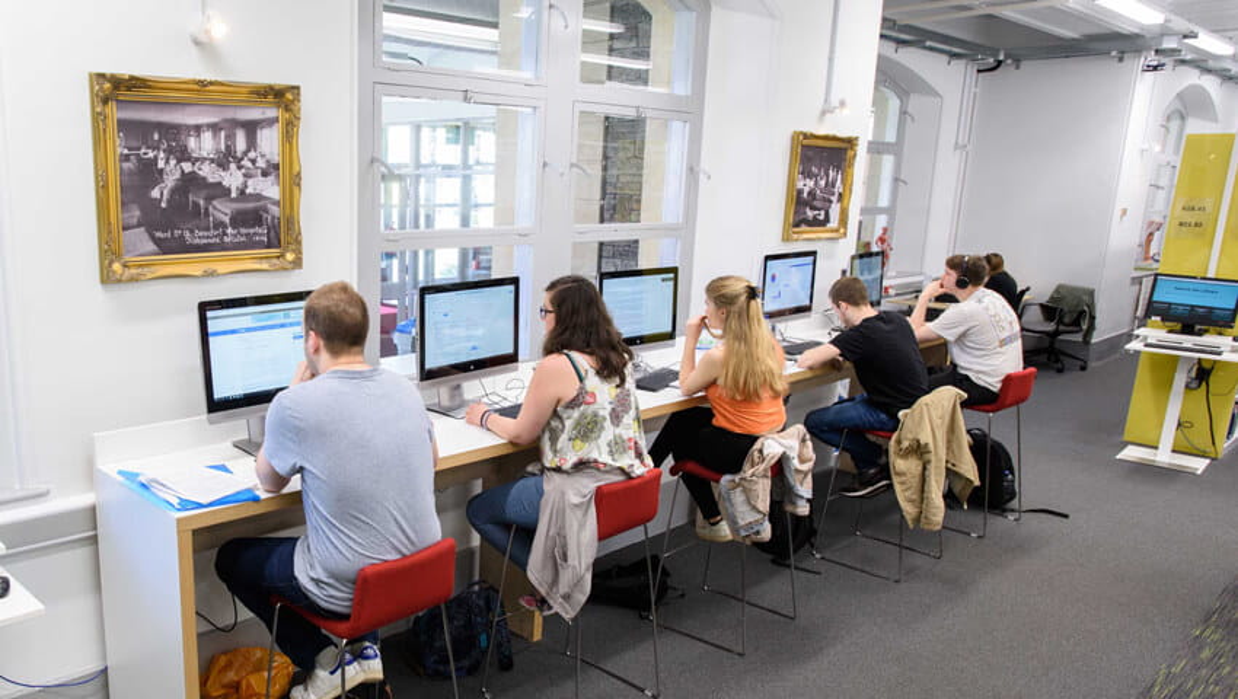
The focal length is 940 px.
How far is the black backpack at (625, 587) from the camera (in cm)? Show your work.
Edge pixels: (589, 596), (669, 578)
Real size ~ 31.8 cm
Apparent size = sqrt((669 - 589)**2 + (596 - 578)**2) = 82 px
Depth = focal length * real size / apparent size = 940 * 31.8 / 82 = 364.5 cm
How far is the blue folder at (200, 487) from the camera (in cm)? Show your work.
Edge pixels: (127, 485), (255, 478)
Real size ~ 33.1 cm
Apparent size = sqrt((255 - 127)**2 + (485 - 478)**2) = 128 px
Depth = focal length * real size / apparent size = 940 * 33.1 / 128 = 243.1 cm
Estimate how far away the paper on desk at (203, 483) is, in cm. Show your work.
Edge pixels: (140, 481), (253, 481)
Real size ~ 29.7 cm
Apparent size = 253 - 140 = 113 px
Depth = focal length * real size / apparent size = 940 * 29.7 / 113 = 247.1 cm
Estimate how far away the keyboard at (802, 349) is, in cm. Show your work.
Edge pixels: (782, 348), (822, 342)
Real size ~ 20.7 cm
Apparent size = sqrt((822 - 782)**2 + (348 - 342)**2) = 40 px
Depth = focal length * real size / apparent size = 940 * 20.7 / 40 = 486.4 cm
